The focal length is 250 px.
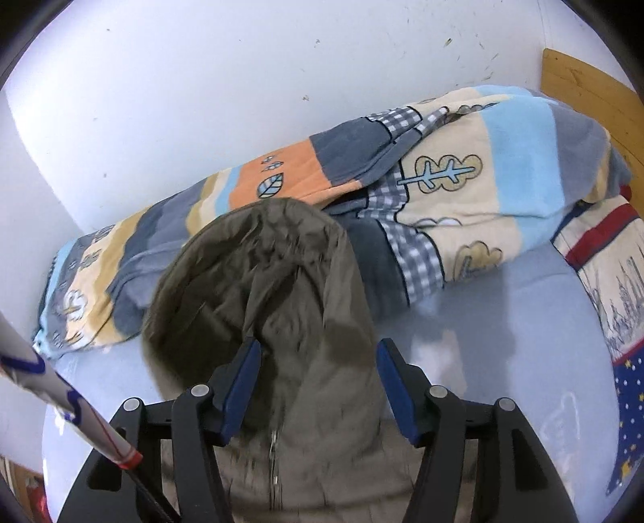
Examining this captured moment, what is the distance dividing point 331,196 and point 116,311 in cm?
46.5

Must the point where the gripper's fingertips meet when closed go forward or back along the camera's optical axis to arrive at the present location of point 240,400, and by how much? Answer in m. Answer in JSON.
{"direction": "back", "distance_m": 0.054}

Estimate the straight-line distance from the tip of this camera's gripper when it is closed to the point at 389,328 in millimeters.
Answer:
229

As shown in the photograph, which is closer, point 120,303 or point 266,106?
point 120,303

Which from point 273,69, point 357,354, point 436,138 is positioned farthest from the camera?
point 273,69

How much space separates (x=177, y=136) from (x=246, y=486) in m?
0.803

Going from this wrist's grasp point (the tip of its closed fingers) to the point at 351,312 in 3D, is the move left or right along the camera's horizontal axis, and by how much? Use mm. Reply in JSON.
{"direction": "right", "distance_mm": 22}

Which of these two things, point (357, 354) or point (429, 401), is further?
point (357, 354)

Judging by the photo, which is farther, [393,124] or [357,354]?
[393,124]

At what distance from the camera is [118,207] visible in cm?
68.4

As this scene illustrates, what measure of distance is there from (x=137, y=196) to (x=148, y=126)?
27.4 centimetres

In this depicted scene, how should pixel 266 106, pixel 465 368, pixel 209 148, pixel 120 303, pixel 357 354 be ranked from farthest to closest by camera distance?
pixel 209 148
pixel 266 106
pixel 120 303
pixel 465 368
pixel 357 354

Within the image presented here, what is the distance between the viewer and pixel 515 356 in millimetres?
250

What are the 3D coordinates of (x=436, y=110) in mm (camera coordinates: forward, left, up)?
(286, -182, 259)

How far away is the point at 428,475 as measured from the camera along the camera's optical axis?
0.041m

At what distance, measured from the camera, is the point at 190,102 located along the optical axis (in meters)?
0.480

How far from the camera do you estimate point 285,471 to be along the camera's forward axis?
7.63 inches

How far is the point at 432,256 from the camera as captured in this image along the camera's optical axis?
289 millimetres

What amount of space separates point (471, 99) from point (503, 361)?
407 millimetres

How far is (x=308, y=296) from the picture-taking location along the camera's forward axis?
0.237 m

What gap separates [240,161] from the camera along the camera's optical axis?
64.6 centimetres

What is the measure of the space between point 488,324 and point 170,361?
39.3 centimetres

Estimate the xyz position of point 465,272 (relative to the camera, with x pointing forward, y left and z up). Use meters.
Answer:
(0.303, -0.204, 0.008)

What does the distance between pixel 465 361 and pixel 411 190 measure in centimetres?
25.6

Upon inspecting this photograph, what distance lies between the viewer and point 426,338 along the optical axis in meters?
0.311

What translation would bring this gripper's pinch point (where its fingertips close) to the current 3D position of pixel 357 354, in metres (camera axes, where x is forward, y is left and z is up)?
(0.053, -0.028, -0.022)

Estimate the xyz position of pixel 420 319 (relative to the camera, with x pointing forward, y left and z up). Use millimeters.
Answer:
(328, -144, -58)
